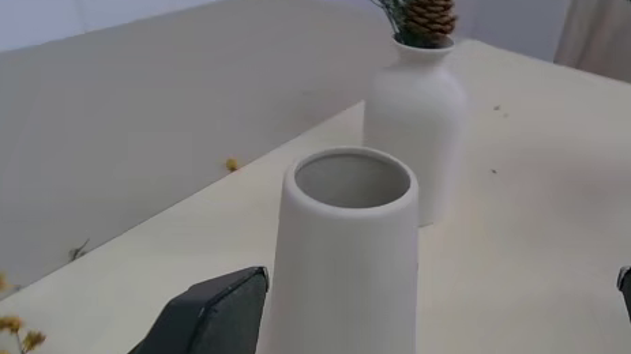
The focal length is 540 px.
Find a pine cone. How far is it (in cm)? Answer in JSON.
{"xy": [431, 19], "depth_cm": 35.7}
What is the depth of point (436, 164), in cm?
41.0
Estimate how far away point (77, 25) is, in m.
0.667
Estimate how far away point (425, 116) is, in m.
0.380
